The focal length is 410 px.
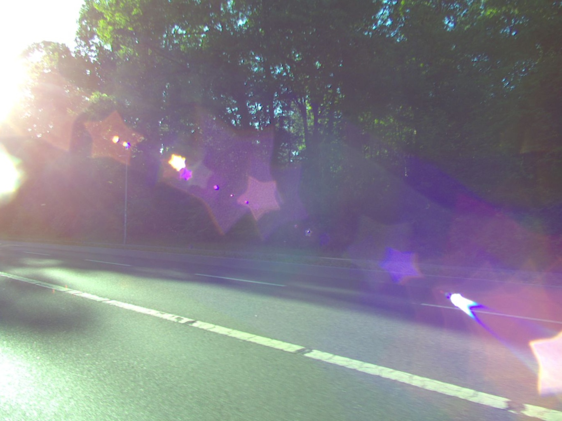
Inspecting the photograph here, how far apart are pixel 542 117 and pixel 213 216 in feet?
55.7

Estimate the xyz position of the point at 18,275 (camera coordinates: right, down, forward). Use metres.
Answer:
(-7.16, 1.72, 11.12)

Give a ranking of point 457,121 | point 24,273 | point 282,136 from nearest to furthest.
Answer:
point 24,273, point 282,136, point 457,121

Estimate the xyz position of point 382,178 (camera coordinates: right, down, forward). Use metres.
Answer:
(3.90, -1.19, 15.94)

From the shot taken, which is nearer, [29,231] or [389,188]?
[389,188]

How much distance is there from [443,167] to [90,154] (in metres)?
28.4

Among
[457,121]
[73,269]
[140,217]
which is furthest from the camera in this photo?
[140,217]

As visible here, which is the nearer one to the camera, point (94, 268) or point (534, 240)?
point (94, 268)

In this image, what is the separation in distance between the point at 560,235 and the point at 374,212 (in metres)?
6.39

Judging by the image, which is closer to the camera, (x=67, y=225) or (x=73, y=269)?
(x=73, y=269)

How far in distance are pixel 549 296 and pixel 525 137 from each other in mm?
11624

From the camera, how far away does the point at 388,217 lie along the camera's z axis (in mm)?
18056

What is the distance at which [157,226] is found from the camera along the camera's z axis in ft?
95.9

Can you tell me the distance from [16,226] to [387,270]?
42.6 meters

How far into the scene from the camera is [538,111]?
1495 cm

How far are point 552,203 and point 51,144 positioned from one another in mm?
33482

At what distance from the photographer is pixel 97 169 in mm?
39312

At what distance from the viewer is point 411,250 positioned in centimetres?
1635

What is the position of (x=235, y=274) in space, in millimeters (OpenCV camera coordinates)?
(-1171, 1596, 10438)

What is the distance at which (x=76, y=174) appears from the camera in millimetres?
35961

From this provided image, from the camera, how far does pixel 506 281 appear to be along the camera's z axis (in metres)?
8.56

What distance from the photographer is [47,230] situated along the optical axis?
3776 cm

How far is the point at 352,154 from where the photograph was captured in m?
17.9
